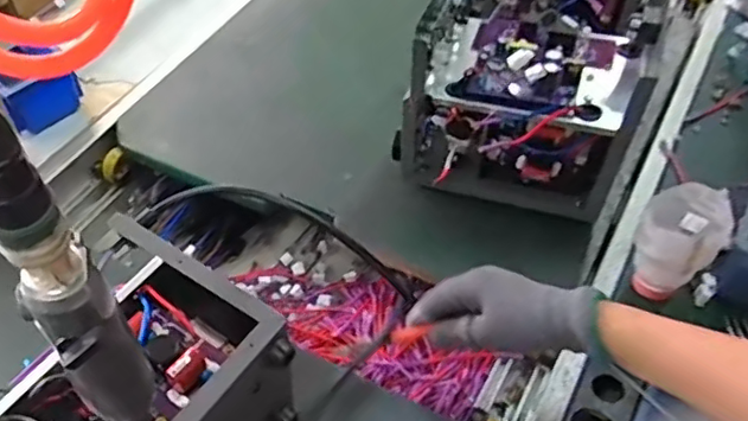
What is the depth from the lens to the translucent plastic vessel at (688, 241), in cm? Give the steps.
Edges: (674, 186), (674, 295)
True span parallel to the image plane ≈ 10.0 cm
Span in pixels = 295 - 186 = 109 px
Focal length ≈ 680 px
Depth = focal length * true span / span in pixels = 680 * 10.0 / 109 = 62.4 cm
